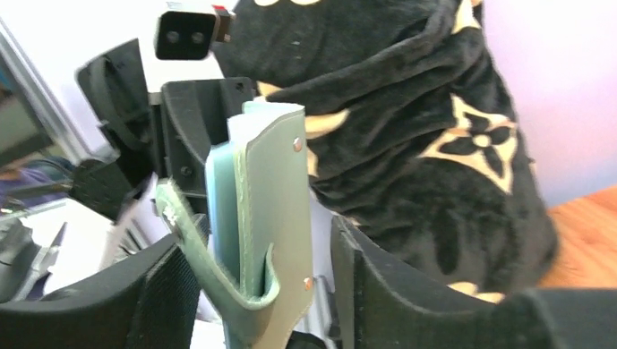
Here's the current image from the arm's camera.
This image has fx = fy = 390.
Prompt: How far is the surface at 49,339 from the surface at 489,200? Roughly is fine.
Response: ~53 centimeters

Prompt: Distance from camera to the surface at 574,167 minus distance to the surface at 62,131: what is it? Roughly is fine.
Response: ~13 centimeters

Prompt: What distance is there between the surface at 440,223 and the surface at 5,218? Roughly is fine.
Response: ~67 centimeters

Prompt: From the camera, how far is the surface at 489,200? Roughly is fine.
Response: ~51 centimeters

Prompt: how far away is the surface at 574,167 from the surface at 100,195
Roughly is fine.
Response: ~81 centimeters

